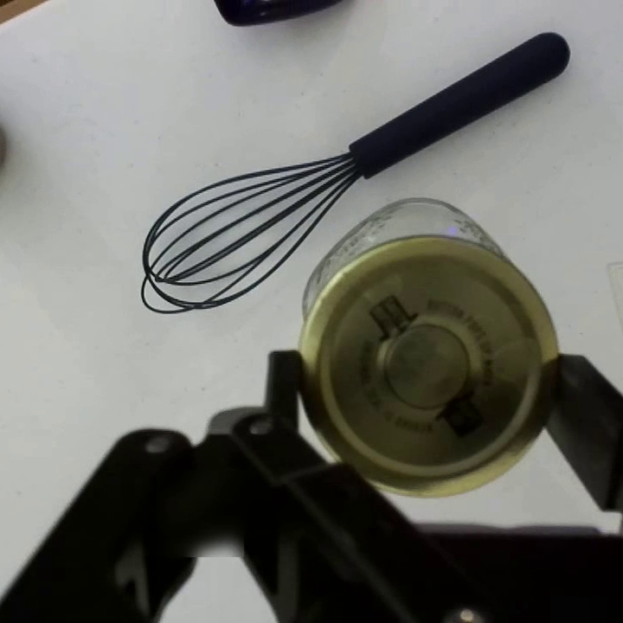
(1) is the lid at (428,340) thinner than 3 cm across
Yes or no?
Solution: No.
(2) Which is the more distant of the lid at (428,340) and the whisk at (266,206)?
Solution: The whisk.
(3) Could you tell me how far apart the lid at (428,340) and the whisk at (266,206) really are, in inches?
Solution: 9.5 in.
